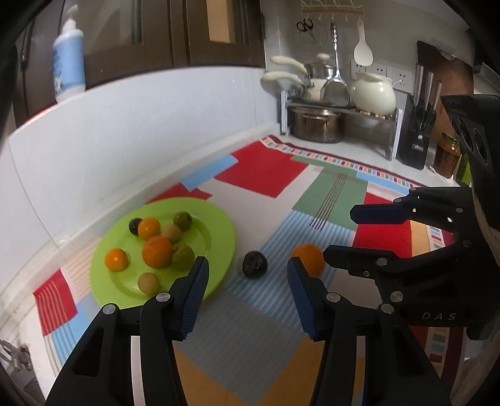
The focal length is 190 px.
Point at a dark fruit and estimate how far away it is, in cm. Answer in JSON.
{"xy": [255, 264], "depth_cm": 19.4}
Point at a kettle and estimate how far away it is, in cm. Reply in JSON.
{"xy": [373, 92], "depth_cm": 37.7}
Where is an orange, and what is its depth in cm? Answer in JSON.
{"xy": [308, 259], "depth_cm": 18.3}
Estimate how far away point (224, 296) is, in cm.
19.0
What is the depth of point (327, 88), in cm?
46.4
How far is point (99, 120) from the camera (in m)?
0.207
